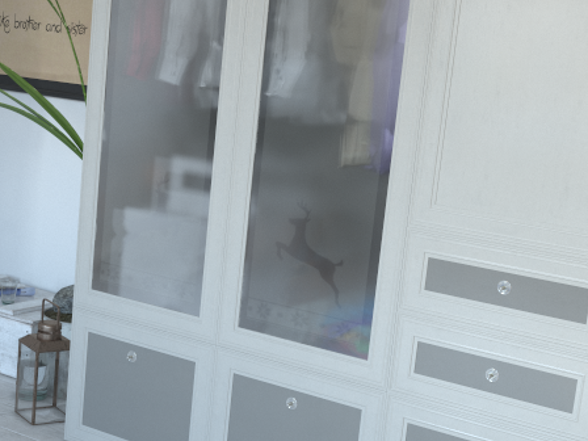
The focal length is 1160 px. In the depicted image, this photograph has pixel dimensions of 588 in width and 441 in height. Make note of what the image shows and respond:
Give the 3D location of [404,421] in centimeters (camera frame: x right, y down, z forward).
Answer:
(25, 45, 262)

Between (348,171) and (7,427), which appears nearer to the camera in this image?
(7,427)

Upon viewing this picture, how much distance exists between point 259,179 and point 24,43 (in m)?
1.86

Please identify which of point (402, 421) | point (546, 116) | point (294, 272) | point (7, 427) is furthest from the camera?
point (294, 272)

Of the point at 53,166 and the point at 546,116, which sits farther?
the point at 53,166

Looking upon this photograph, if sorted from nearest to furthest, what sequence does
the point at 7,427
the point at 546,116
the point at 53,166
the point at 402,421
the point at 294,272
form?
the point at 546,116 → the point at 402,421 → the point at 7,427 → the point at 53,166 → the point at 294,272

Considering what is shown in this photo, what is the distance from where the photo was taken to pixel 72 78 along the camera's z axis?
3996 mm

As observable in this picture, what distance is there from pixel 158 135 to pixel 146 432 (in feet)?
10.1

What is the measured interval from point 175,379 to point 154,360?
8cm

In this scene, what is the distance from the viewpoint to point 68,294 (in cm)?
362

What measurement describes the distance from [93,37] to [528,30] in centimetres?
116

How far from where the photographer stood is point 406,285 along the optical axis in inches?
102

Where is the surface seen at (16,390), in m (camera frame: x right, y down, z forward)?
(-0.82, 0.50, 3.39)

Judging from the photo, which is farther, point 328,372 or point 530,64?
point 328,372

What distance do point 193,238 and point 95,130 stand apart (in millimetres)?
2573

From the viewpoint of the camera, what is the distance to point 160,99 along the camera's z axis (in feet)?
18.0

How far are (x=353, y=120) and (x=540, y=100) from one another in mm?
2700

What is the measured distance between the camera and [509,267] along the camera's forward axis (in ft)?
8.08

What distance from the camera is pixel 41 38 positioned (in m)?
4.07

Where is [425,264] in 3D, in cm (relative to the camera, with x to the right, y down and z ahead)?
(29, 10, 257)

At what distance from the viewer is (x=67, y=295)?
11.9 ft

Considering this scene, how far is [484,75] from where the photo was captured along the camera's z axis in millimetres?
2468

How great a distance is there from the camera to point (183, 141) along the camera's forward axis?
17.9 feet
